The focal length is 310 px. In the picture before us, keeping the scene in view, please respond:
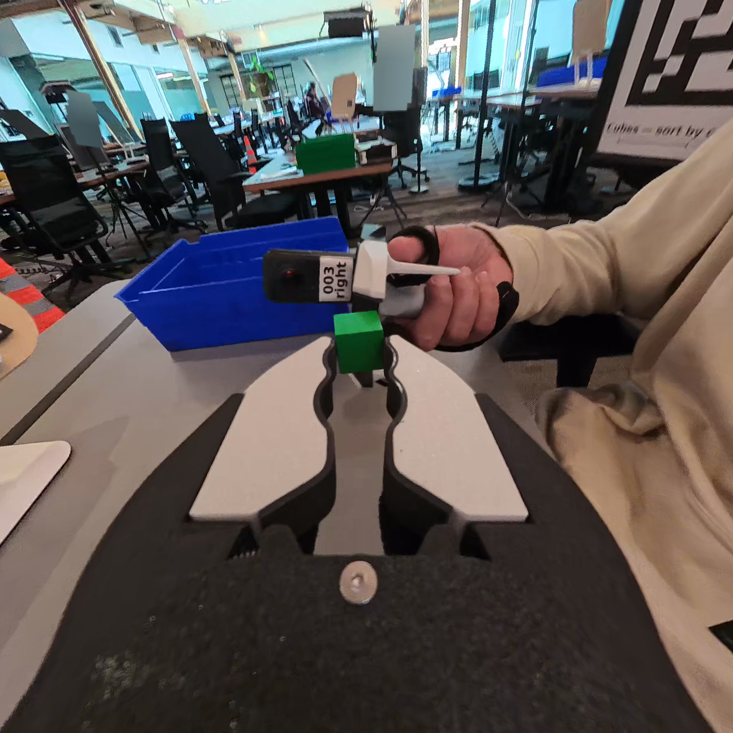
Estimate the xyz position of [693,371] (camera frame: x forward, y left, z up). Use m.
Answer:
(0.307, -0.311, -0.004)

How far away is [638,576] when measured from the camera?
0.267 meters

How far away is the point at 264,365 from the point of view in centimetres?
41.6

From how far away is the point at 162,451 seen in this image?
1.079 feet

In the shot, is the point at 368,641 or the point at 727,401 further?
the point at 727,401

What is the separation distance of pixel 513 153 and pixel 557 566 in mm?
3798

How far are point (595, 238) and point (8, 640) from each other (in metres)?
0.656

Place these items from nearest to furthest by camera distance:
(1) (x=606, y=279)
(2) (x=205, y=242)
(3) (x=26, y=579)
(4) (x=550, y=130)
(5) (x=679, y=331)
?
(3) (x=26, y=579) < (5) (x=679, y=331) < (1) (x=606, y=279) < (2) (x=205, y=242) < (4) (x=550, y=130)

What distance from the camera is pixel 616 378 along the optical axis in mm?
1240

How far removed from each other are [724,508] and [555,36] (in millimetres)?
6753

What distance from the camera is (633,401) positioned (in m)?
0.402

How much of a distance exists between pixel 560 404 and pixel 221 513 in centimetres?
45.0

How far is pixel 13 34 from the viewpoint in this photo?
461.5 centimetres

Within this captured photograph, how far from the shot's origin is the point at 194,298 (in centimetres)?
39.8

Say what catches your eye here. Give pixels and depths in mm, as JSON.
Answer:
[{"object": "green cube", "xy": [359, 342], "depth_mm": 130}, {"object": "grey desk", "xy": [110, 386], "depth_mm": 422}, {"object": "cream sleeve", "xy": [597, 264], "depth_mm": 378}]

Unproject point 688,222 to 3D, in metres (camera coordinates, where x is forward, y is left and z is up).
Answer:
(0.329, -0.331, 0.149)

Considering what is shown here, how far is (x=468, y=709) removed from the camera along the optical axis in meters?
0.038

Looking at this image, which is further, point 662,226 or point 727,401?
point 662,226
